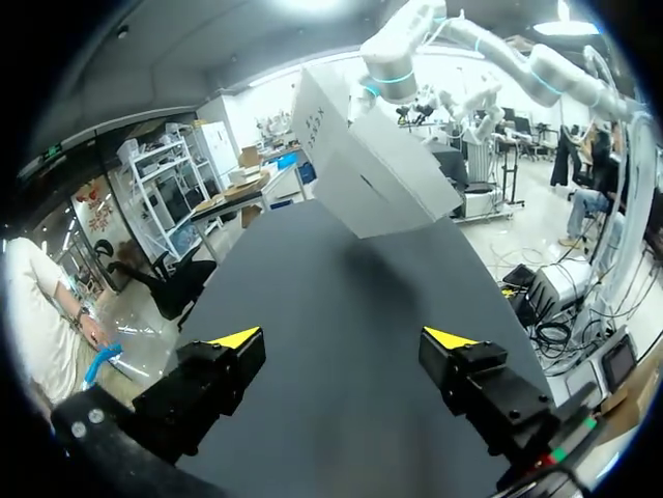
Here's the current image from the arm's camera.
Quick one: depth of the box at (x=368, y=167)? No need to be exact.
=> 23 centimeters or so.
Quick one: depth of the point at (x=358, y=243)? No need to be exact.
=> 53 centimeters or so.
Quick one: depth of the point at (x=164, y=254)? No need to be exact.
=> 137 centimeters or so.
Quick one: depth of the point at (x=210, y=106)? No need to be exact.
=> 301 centimeters or so.
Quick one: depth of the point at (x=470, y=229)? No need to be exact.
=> 165 centimeters or so.
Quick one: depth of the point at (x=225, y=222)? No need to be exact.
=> 343 centimeters or so.
